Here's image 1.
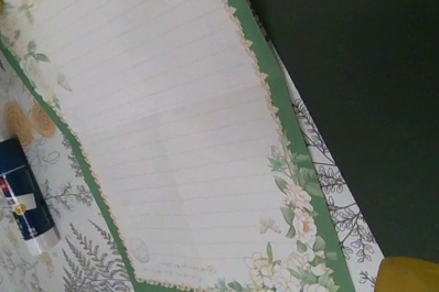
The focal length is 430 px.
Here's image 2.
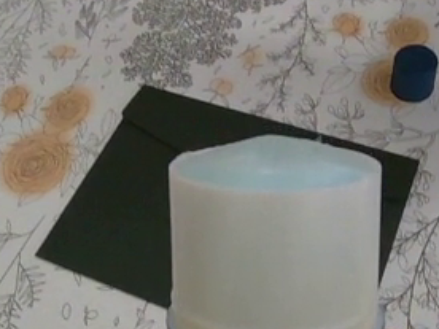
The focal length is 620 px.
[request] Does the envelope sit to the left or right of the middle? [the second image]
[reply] left
